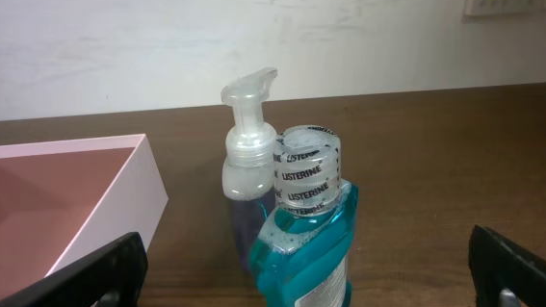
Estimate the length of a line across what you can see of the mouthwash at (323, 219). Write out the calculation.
Actual span ~ 4.7 cm
Endpoints: (268, 215), (355, 222)
Span in pixels = sqrt((355 - 268)**2 + (222 - 215)**2) = 87 px
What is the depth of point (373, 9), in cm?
55.0
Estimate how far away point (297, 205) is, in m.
0.14
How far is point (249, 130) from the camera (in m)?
0.24
